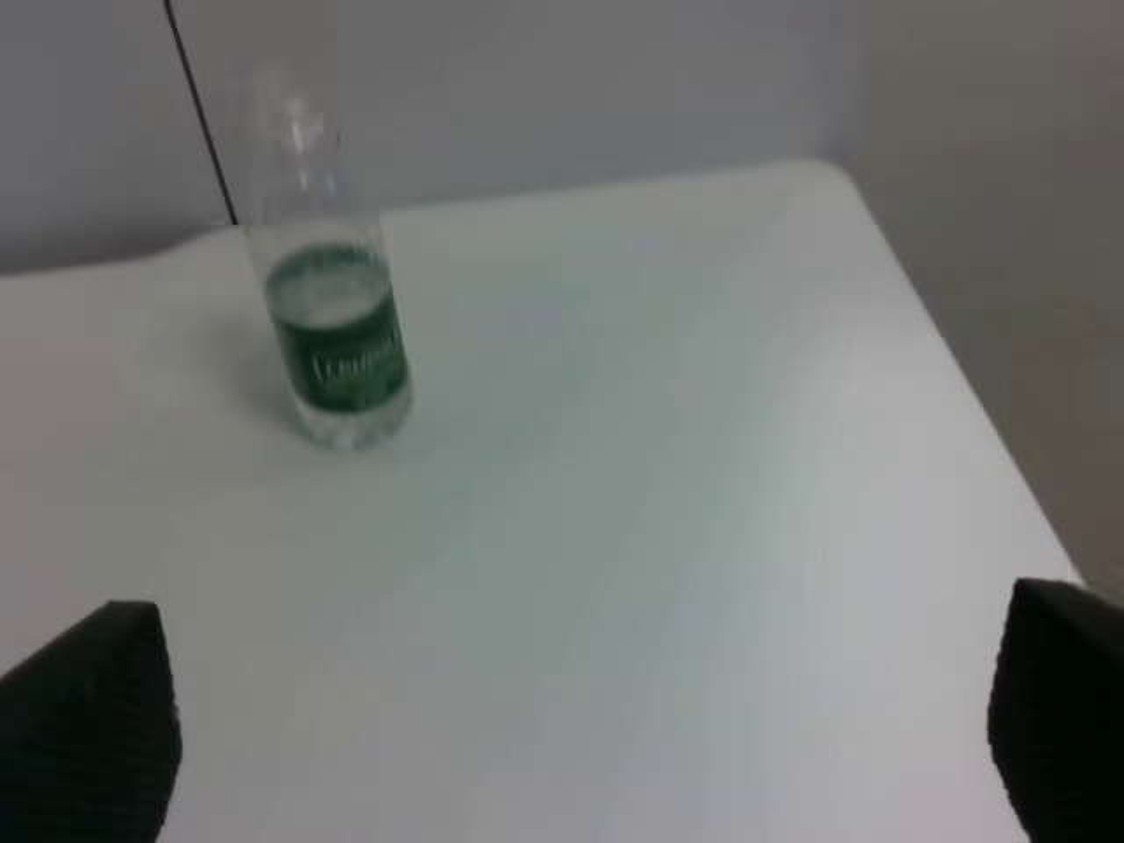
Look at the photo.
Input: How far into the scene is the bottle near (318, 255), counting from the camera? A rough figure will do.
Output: The camera is 46 centimeters from the bottle near (318, 255).
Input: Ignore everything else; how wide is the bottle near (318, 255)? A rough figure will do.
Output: Approximately 6 centimeters.
